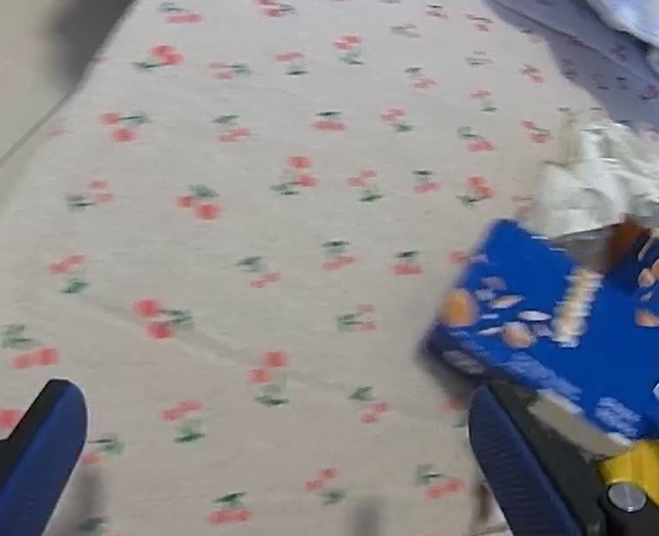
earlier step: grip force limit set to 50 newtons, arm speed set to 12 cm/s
**Question:** please estimate depth for the spot at (201, 348)
Tell me briefly.
**Answer:** The camera is 6.9 inches from the spot at (201, 348).

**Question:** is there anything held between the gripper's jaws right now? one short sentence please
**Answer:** no, the jaws are open with nothing gripped between them.

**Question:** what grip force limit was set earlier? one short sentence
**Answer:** the grip force limit was set to 50 newtons.

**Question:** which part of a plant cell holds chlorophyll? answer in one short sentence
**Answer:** chlorophyll is held in the chloroplasts.

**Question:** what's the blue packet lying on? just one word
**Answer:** sheet

**Question:** Between the blue snack box at (588, 343) and the crumpled white tissue at (605, 185), which is at greater depth? Tell me briefly.
**Answer:** The crumpled white tissue, by depth.

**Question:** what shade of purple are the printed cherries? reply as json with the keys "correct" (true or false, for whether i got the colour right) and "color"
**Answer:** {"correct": false, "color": "red"}

